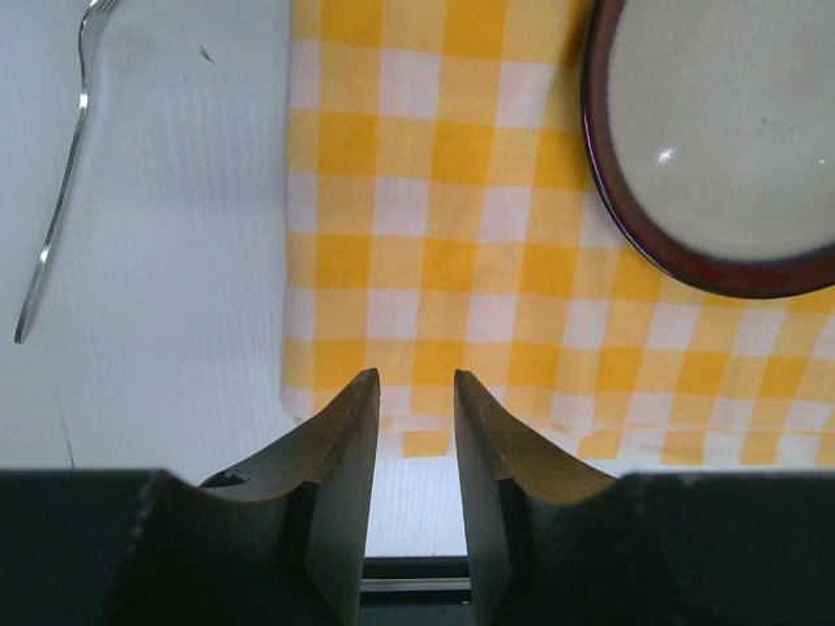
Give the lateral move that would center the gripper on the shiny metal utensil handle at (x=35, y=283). 173 mm to the left
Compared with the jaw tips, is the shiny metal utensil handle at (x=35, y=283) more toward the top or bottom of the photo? Top
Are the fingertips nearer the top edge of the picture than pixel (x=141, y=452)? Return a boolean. True
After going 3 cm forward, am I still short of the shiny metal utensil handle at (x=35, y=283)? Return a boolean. True
